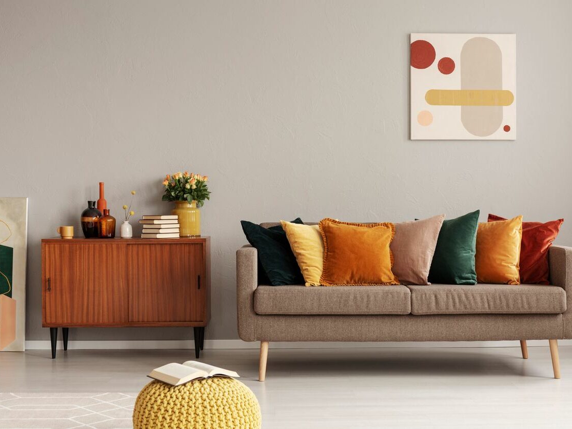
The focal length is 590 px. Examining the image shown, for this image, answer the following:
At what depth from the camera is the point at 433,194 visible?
416 cm

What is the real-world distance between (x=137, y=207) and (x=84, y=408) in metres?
1.71

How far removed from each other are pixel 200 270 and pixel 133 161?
0.97m

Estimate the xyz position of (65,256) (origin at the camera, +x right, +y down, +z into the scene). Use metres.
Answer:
(-1.41, 0.27, 3.73)

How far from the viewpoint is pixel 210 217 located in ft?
13.5

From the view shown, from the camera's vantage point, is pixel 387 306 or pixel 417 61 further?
pixel 417 61

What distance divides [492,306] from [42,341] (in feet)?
9.80

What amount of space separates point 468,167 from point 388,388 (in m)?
1.81

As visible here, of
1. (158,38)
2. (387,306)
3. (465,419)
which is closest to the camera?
(465,419)

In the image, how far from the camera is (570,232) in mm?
4193

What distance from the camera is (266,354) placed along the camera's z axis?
3.25 meters

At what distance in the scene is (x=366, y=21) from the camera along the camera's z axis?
412 cm

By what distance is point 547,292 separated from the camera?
3.20 metres

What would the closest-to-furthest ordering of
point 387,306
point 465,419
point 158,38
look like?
1. point 465,419
2. point 387,306
3. point 158,38

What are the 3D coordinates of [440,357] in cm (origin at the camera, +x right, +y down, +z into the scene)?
(100, 93, 380)

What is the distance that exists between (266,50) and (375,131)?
3.13ft

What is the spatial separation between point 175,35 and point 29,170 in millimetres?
1388

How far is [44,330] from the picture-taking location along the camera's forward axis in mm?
4088

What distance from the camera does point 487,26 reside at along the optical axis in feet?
13.6

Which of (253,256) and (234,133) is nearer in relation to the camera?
(253,256)

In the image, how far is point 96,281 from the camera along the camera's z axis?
3.72 meters

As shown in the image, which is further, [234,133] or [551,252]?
[234,133]

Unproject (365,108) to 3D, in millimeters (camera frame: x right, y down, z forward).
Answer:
(562, -749, 4145)
